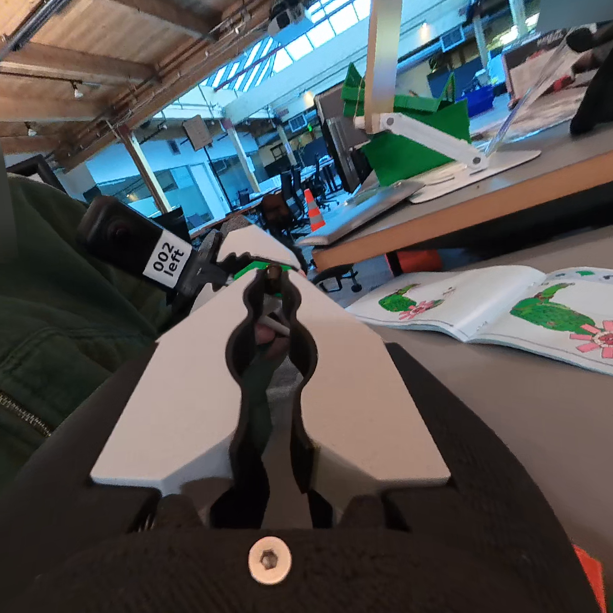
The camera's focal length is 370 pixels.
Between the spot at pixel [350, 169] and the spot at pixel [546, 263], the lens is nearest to the spot at pixel [546, 263].
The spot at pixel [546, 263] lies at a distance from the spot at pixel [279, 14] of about 597.9 centimeters.
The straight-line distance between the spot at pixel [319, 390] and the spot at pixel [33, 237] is 28.5 centimeters.
